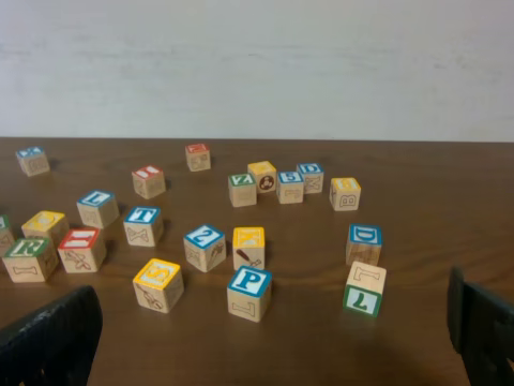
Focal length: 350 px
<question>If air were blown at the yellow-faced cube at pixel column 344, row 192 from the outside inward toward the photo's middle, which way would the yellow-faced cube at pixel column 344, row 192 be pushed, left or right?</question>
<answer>left</answer>
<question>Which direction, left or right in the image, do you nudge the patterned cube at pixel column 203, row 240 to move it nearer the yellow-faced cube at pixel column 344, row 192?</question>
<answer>right</answer>
